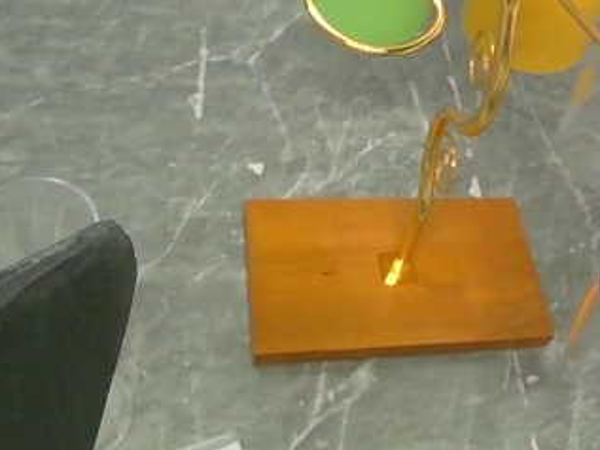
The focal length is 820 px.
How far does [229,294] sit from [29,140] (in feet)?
0.636

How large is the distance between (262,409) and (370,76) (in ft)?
1.026

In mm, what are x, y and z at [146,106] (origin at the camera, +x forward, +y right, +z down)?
(661, -119, -95)

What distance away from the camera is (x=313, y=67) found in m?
0.709

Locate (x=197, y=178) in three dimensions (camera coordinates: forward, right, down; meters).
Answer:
(0.632, -0.075, -0.036)

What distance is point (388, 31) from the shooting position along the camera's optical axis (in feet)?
1.508

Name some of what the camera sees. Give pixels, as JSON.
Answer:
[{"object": "wine glass rack", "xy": [508, 27]}, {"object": "clear cup", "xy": [27, 227]}]

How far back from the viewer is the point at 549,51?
46.8cm

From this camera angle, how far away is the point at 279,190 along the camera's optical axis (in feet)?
2.084

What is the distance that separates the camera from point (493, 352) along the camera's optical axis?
582mm

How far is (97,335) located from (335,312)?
43.1 centimetres

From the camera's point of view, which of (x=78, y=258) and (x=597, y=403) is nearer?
(x=78, y=258)

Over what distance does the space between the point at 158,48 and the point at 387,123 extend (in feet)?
0.668

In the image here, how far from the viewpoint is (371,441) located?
539 mm

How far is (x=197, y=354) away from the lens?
556 millimetres

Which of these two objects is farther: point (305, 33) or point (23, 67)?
point (305, 33)

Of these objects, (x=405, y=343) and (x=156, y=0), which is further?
(x=156, y=0)

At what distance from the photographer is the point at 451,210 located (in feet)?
2.042
